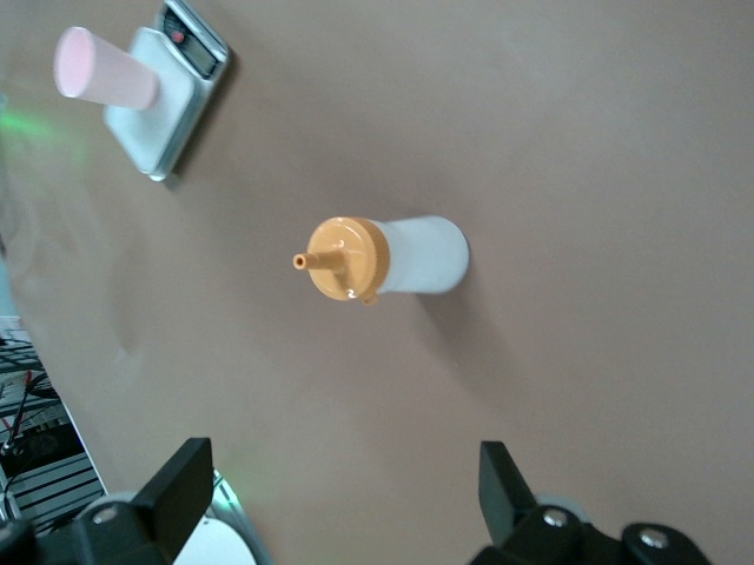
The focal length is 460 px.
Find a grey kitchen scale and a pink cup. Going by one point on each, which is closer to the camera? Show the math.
Grey kitchen scale: pixel (186, 53), depth ≈ 56.3 cm
Pink cup: pixel (96, 71), depth ≈ 50.0 cm
Comparison: 50.0 < 56.3
Answer: pink cup
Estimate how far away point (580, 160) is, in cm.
36.1
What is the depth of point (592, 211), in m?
0.358
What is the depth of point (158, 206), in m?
0.640
